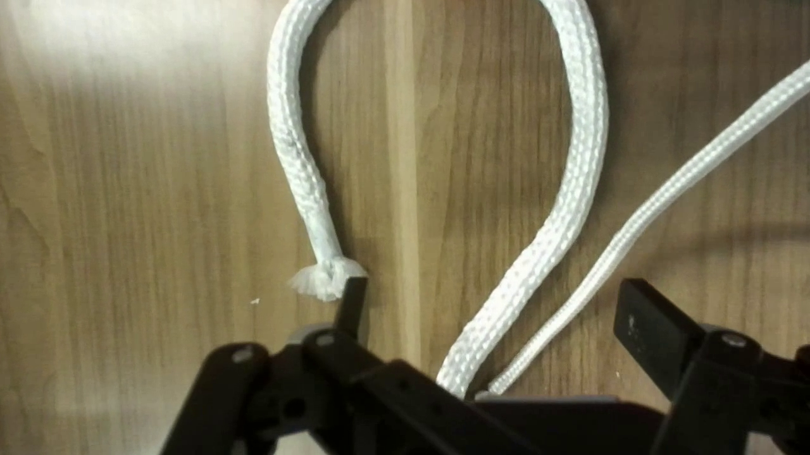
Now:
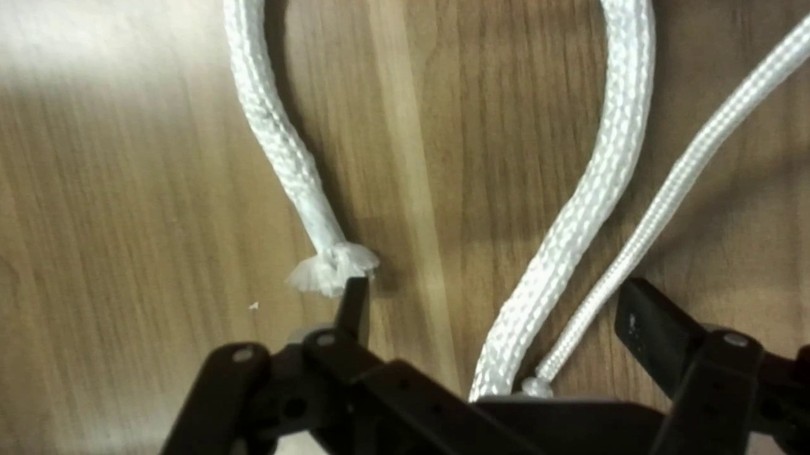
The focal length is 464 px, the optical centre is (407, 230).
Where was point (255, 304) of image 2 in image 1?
[257, 300]
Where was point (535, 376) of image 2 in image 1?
[487, 390]
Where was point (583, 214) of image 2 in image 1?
[540, 255]
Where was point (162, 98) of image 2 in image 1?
[202, 116]
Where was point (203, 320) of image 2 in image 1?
[208, 308]
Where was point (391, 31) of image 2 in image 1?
[402, 90]
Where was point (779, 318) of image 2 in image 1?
hidden
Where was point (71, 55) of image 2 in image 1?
[129, 69]
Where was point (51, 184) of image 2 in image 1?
[93, 175]
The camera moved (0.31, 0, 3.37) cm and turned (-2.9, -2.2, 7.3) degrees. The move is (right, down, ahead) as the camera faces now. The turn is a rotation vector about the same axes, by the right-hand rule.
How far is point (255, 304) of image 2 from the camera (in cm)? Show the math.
Same point in image 1: (257, 300)
Lens distortion: small
Corrected for the turn = (257, 300) rotated by (2.9, 2.2, -7.3) degrees = (286, 293)
Parallax in x = 286 - 255 = 31 px
Pixels from centre = 286 - 407 = -121 px
Depth = (focal length * move right - pixels from centre * move ahead) / parallax = (464 * 0.31 - (-121) * 3.37) / 31 = (143.84 - (-407.77)) / 31 = 551.61 / 31 = 17.8 cm
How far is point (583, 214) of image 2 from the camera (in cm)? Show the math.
Same point in image 1: (540, 255)
Lens distortion: small
Corrected for the turn = (540, 255) rotated by (2.9, 2.2, -7.3) degrees = (560, 213)
Parallax in x = 560 - 583 = -23 px
Pixels from centre = 560 - 407 = 153 px
Depth = (focal length * move right - pixels from centre * move ahead) / parallax = (464 * 0.31 - 153 * 3.37) / (-23) = (143.84 - 515.61) / (-23) = -371.77 / (-23) = 16.2 cm
